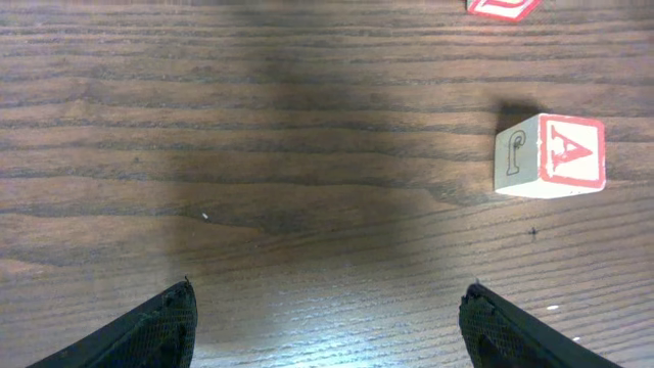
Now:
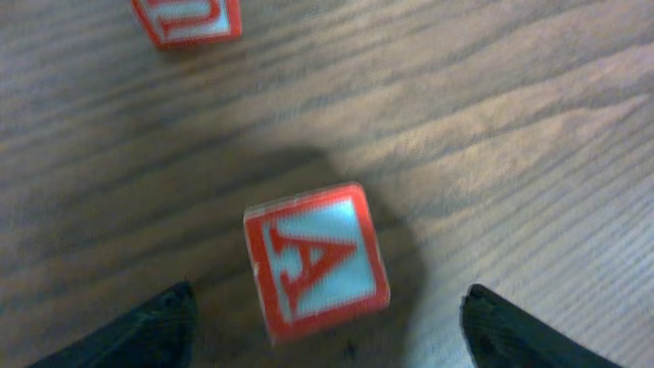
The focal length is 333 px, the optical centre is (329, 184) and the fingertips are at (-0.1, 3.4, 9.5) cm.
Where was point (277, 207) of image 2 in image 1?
[557, 115]
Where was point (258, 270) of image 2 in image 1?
[540, 143]
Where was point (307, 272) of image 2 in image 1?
[565, 154]
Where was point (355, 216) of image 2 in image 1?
[596, 137]
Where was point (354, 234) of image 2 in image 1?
[593, 146]
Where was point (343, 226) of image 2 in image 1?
[589, 139]
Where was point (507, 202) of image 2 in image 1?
out of view
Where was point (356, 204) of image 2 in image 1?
[598, 131]
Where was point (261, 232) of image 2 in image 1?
[546, 124]
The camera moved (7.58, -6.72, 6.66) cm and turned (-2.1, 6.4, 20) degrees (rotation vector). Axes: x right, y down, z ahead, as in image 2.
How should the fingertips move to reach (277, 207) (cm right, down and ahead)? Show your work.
In image 1: (557, 115)
Lens distortion: small
Corrected for the turn = (557, 115) rotated by (2.1, -6.4, -20) degrees = (472, 43)
Disparity in x = 472 - 277 = 195 px
Pixels from centre = 472 - 329 = 143 px
Depth = (focal length · move right - pixels from centre · move ahead) / disparity = (333 · 7.58 - 143 · 6.66) / 195 = (2524.14 - 952.38) / 195 = 1571.76 / 195 = 8.1 cm
Right of the camera = (x - centre x) · depth / focal length = (277 - 329) · 8.1 / 333 = -1.3 cm
Down from the camera = (y - centre y) · depth / focal length = (207 - 184) · 8.1 / 333 = 0.6 cm
From the fingertips = (right, down, depth) - fingertips = (-1.3, 0.6, 8.1) - (-0.1, 3.4, 9.5) = (-1.2, -2.8, -1.4) cm
Between the fingers? no
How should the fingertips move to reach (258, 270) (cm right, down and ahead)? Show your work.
In image 1: (540, 143)
Lens distortion: small
Corrected for the turn = (540, 143) rotated by (2.1, -6.4, -20) degrees = (467, 73)
Disparity in x = 467 - 258 = 209 px
Pixels from centre = 467 - 329 = 138 px
Depth = (focal length · move right - pixels from centre · move ahead) / disparity = (333 · 7.58 - 138 · 6.66) / 209 = (2524.14 - 919.08) / 209 = 1605.06 / 209 = 7.7 cm
Right of the camera = (x - centre x) · depth / focal length = (258 - 329) · 7.7 / 333 = -1.6 cm
Down from the camera = (y - centre y) · depth / focal length = (270 - 184) · 7.7 / 333 = 2.0 cm
From the fingertips = (right, down, depth) - fingertips = (-1.6, 2.0, 7.7) - (-0.1, 3.4, 9.5) = (-1.5, -1.4, -1.8) cm
Between the fingers? no
